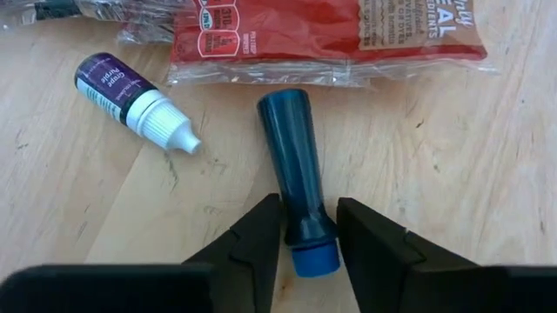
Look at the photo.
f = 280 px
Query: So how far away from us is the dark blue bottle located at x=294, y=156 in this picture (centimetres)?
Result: The camera is 9.1 centimeters from the dark blue bottle located at x=294, y=156.
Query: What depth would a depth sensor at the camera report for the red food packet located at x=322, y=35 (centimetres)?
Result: It's 8.9 centimeters away.
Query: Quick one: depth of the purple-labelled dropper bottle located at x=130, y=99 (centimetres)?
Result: 9.1 centimeters or so.
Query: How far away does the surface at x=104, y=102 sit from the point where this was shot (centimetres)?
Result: The camera is 9.2 centimeters from the surface at x=104, y=102.
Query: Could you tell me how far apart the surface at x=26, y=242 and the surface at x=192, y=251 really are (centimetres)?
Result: Looks like 5.4 centimeters.
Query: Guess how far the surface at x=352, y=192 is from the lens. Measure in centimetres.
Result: Somewhere near 10.4 centimeters.
